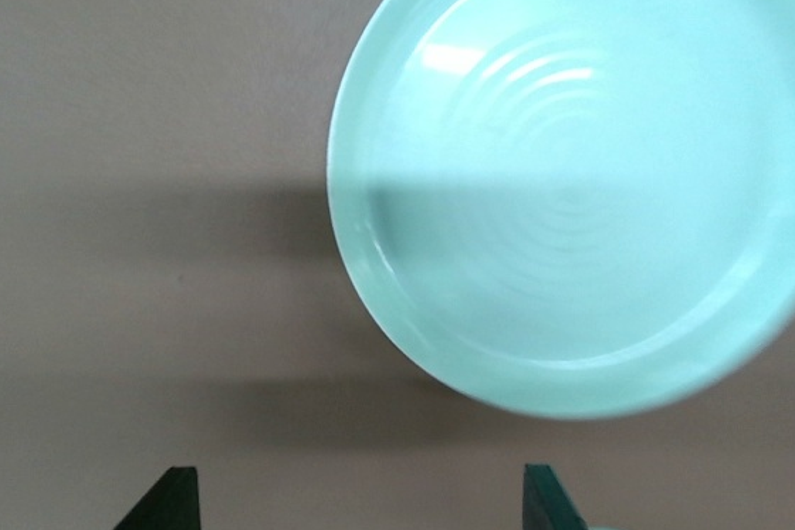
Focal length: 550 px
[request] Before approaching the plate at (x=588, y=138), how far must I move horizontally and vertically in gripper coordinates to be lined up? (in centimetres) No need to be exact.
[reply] Shift 8 cm to the right and 11 cm up.
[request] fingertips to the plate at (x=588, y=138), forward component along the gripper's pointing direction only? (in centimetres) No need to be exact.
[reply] Roughly 5 cm ahead of the tips.
